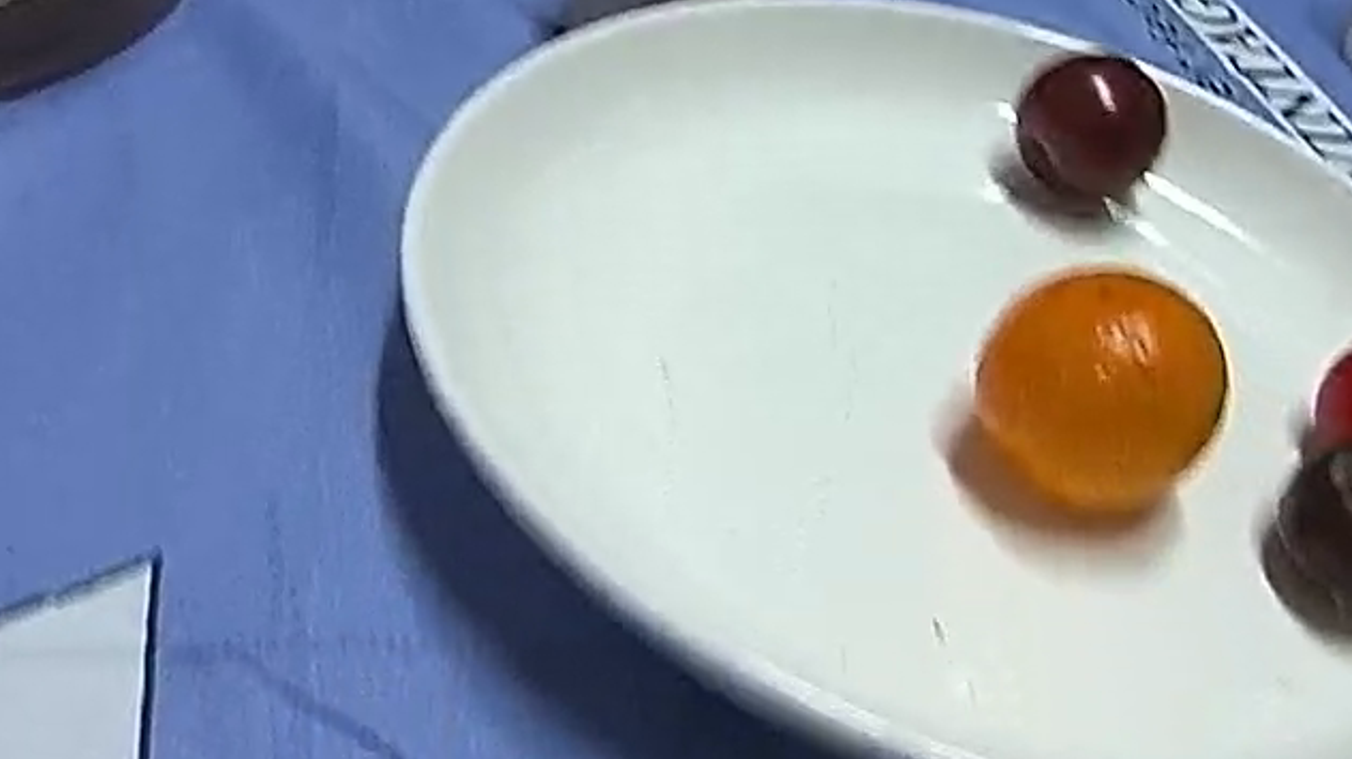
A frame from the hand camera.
- Quick one: in the image, is the orange seen at (1096, 385) right of the white plate seen at (715, 259) or left of it?
- Right
- Is the orange seen at (1096, 385) narrow enough relative to a 2 cm gripper opening? Yes or no?
- No
- can you tell me if the white plate seen at (715, 259) is down or up from the orange seen at (1096, 385) in the picture?
- Up
